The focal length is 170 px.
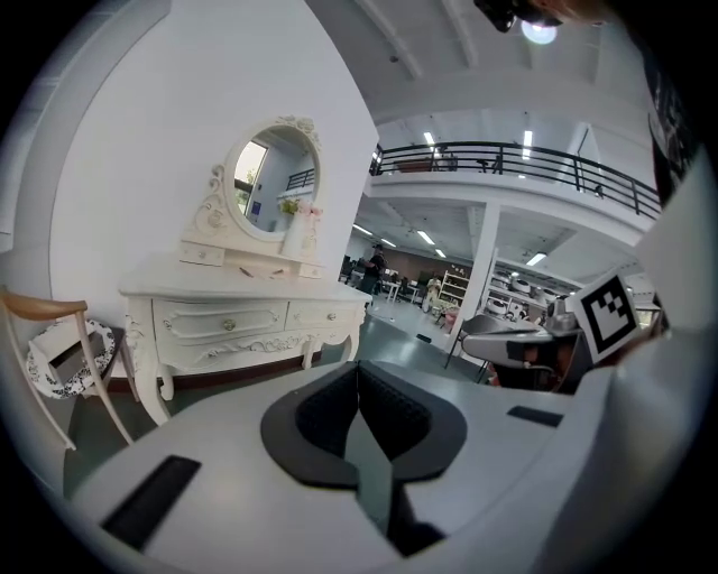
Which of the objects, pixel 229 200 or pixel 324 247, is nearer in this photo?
pixel 229 200

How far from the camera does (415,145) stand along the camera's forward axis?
2773 millimetres

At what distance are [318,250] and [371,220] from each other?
4.03 m

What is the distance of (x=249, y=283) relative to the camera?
503 mm

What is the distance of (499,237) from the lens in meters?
2.95

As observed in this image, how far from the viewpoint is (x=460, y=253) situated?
5.02 metres

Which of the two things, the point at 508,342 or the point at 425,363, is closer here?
the point at 508,342

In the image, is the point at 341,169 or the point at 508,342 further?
the point at 341,169

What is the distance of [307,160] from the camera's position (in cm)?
84.0

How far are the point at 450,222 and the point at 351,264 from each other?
278.0 centimetres

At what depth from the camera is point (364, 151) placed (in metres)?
1.09

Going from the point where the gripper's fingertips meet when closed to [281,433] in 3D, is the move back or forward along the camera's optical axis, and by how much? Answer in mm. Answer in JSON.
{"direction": "back", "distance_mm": 67}

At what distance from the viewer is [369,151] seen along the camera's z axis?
1.14 meters

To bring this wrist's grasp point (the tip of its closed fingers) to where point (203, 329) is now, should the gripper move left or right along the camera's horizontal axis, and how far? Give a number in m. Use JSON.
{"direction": "left", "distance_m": 0.407}

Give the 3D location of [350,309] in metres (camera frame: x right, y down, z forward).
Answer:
(-0.033, 0.127, 0.801)

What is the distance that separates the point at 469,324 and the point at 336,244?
162.5cm

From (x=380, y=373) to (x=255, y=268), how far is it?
2.645 ft

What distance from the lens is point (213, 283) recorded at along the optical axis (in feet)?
1.27

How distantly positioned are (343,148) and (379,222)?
3902mm

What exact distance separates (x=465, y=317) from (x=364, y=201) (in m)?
3.14

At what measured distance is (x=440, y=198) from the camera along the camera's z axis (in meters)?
2.43

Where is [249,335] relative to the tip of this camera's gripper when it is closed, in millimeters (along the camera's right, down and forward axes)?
(-344, 110, 354)

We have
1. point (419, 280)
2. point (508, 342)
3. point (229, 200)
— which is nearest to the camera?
point (508, 342)

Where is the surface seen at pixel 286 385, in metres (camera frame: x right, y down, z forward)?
(-0.036, 0.052, 0.075)

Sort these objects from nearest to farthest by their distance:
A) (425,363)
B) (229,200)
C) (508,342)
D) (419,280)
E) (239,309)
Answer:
1. (508,342)
2. (239,309)
3. (229,200)
4. (425,363)
5. (419,280)

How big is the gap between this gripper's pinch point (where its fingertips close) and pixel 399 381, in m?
0.03

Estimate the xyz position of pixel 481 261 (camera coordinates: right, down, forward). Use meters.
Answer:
(1.726, -0.303, 2.030)
